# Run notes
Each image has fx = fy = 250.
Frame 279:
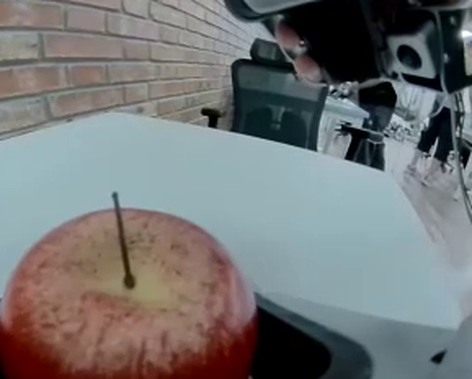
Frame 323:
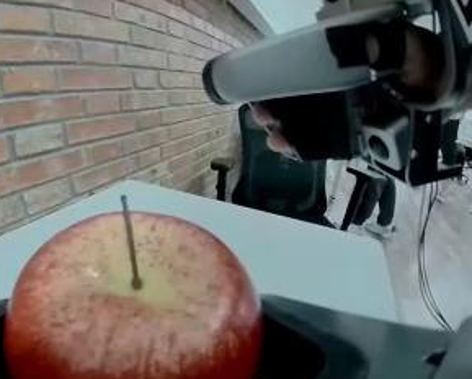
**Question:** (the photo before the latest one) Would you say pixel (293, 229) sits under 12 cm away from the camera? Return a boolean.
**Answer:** False

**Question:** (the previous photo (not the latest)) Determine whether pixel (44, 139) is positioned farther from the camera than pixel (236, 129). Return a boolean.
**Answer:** False

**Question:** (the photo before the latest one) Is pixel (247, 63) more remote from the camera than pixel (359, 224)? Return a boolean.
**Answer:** True

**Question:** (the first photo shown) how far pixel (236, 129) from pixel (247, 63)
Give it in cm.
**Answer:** Going straight from pixel (236, 129) to pixel (247, 63) covers 36.8 cm.

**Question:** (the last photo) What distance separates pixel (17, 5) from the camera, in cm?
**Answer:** Measured from the camera, pixel (17, 5) is 24.4 cm away.

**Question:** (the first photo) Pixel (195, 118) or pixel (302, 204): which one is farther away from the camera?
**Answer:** Of pixel (195, 118) and pixel (302, 204), the more distant from the viewpoint is pixel (195, 118).

